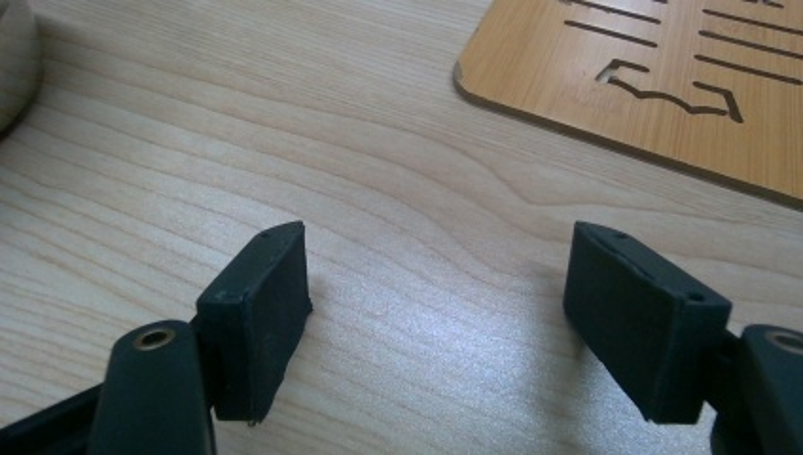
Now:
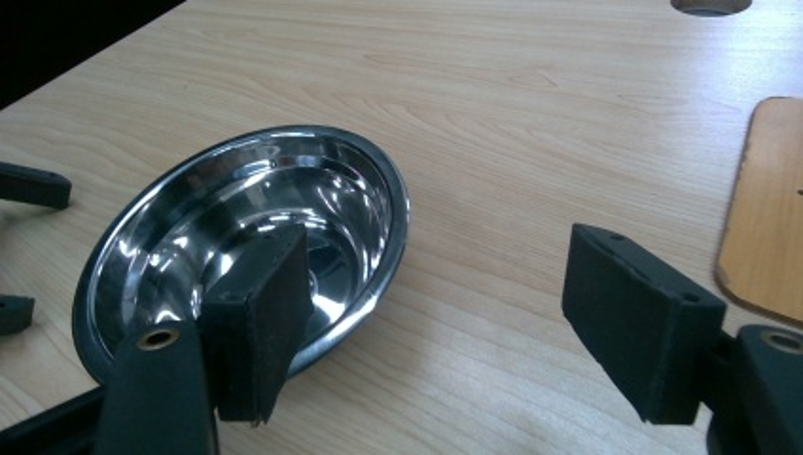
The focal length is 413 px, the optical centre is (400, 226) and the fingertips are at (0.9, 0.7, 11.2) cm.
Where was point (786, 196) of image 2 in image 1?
[542, 1]
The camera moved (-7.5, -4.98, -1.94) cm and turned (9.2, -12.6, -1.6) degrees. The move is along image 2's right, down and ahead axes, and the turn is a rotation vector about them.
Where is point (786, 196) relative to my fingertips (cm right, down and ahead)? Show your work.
Same point in image 1: (542, 1)
Lens distortion: small
Without the rotation = (542, 1) rotated by (-9.2, 12.6, 1.6) degrees = (644, 68)
Parallax in x = 644 − 786 = -142 px
Pixels from centre = 644 − 400 = 244 px
Depth = (focal length × move right − pixels from centre × move ahead) ÷ parallax = (413 × (-7.5) − 244 × (-1.94)) ÷ (-142) = (-3097.5 − (-473.36)) ÷ (-142) = -2624.14 ÷ (-142) = 18.5 cm
Right of the camera ≈ 17.5 cm
Down from the camera ≈ -1.4 cm
From the fingertips = (right, down, depth) − fingertips = (17.5, -1.4, 18.5) − (0.9, 0.7, 11.2) = (16.6, -2.1, 7.3) cm
Between the fingers? no
